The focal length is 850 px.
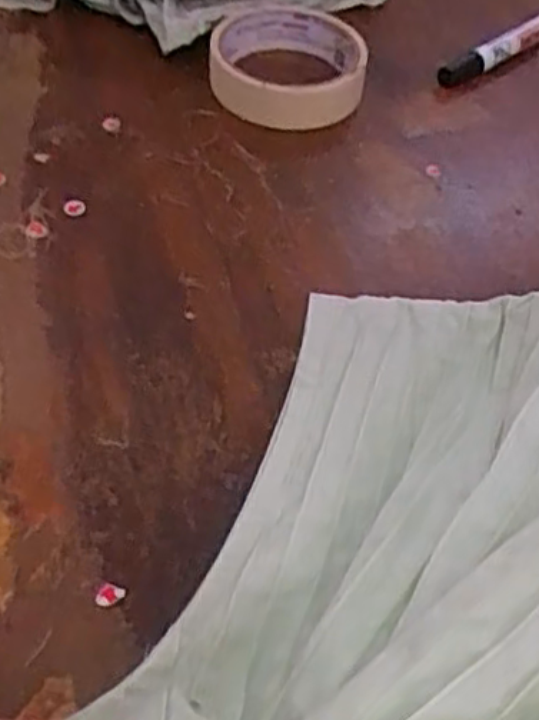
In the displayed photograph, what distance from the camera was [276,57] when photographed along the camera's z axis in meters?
0.53

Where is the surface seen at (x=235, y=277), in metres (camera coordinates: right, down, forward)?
(-0.016, -0.039, 0.408)

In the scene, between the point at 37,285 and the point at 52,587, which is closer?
the point at 52,587

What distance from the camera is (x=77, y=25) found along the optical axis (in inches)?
20.73

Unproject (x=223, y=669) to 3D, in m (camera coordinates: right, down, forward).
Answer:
(-0.015, 0.101, 0.273)

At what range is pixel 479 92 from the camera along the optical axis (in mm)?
514

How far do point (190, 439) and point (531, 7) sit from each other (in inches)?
15.33

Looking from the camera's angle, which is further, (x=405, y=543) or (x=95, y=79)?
(x=95, y=79)

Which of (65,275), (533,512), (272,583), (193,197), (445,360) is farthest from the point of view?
(193,197)

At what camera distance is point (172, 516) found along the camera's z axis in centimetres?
31.9

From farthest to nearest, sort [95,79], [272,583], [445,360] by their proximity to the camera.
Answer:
[95,79], [445,360], [272,583]

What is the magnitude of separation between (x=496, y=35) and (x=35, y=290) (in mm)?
332

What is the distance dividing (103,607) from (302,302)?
0.17m

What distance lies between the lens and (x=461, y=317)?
37.1cm

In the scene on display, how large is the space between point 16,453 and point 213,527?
3.29 inches

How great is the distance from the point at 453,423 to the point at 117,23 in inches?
13.56

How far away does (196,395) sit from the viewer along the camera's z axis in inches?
14.12

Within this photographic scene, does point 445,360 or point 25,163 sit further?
point 25,163

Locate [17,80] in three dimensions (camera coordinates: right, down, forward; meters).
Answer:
(-0.141, -0.156, 0.490)

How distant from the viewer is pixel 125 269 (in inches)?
16.02

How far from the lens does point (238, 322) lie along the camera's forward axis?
0.39 meters

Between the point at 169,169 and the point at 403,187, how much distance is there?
127 millimetres

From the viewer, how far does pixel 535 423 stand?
28.9cm
